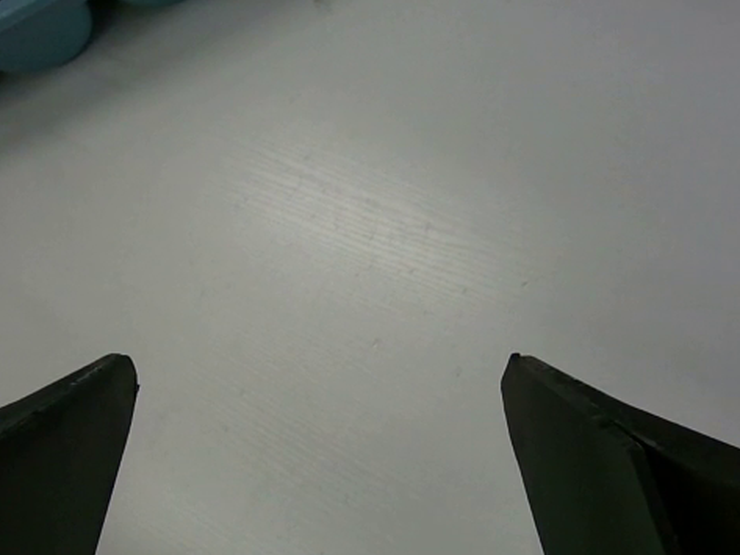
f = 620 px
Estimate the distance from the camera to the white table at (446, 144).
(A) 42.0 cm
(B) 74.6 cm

A

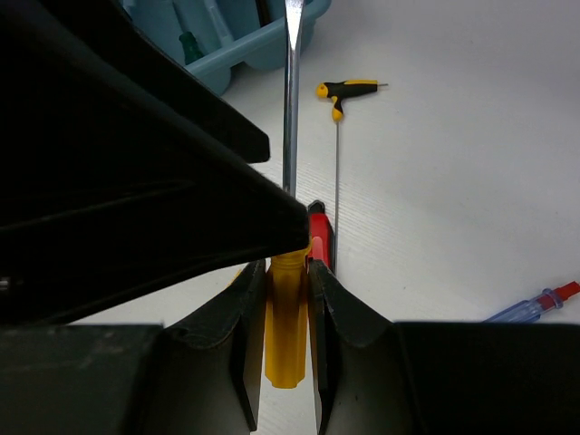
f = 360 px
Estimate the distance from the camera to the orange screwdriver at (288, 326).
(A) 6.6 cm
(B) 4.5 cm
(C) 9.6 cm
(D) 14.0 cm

D

